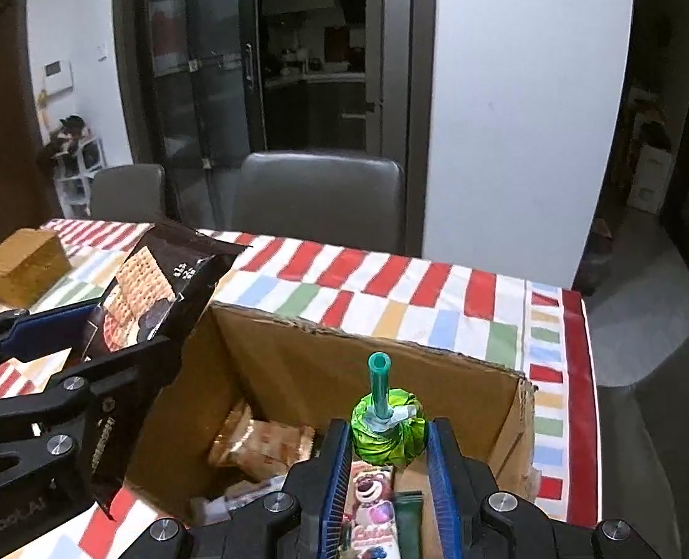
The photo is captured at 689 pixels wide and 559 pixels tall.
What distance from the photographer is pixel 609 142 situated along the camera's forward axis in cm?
93.1

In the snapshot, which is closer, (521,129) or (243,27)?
(521,129)

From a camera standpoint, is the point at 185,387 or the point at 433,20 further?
the point at 433,20

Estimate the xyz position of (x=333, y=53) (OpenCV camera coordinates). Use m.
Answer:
(-0.163, -2.180, 3.247)

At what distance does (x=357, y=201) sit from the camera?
70.4 centimetres

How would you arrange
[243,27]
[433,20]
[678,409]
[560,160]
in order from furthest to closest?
[243,27]
[560,160]
[433,20]
[678,409]

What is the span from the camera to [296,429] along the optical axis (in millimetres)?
317

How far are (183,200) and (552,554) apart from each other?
2.197 meters

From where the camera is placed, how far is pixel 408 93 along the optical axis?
1193mm

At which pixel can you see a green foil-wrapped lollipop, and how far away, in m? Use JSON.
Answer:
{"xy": [384, 428], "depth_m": 0.101}

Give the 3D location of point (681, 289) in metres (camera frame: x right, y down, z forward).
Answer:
(2.004, -0.012, 1.650)

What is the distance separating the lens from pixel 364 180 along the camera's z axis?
2.288 feet

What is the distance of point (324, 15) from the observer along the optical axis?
9.954 ft

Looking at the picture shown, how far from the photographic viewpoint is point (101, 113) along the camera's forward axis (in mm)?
1687

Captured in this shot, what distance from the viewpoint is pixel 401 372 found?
237 millimetres

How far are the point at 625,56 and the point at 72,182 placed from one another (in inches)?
101.77

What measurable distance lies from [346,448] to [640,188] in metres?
3.485

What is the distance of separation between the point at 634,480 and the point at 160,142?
228.6cm

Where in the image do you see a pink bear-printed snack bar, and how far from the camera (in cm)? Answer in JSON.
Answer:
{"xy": [373, 525], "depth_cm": 23.9}
